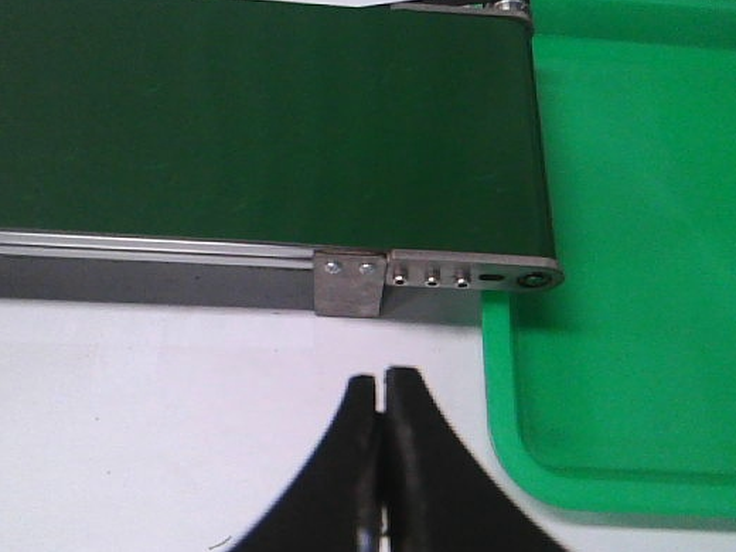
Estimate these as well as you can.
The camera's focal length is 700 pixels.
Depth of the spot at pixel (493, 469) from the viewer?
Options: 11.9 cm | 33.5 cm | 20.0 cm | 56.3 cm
33.5 cm
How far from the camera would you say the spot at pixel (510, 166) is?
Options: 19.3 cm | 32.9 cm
32.9 cm
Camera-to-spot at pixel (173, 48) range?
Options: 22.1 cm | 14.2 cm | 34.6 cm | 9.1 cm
34.6 cm
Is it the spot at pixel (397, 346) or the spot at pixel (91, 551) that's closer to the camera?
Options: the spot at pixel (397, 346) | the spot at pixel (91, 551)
the spot at pixel (91, 551)
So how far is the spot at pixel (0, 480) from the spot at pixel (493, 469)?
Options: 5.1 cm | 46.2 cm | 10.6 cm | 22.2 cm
22.2 cm
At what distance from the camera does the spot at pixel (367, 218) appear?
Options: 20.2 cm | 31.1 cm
31.1 cm
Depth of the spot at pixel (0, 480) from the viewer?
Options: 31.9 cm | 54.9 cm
31.9 cm
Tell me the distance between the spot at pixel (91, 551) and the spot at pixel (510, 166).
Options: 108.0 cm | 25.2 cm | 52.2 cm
25.2 cm
